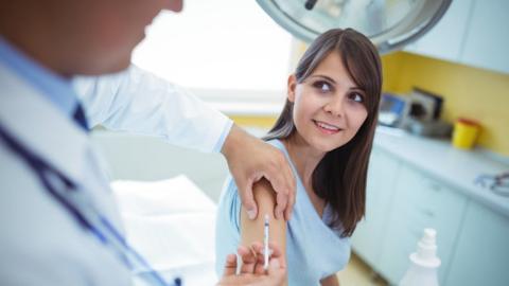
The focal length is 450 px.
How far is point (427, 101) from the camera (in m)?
3.15
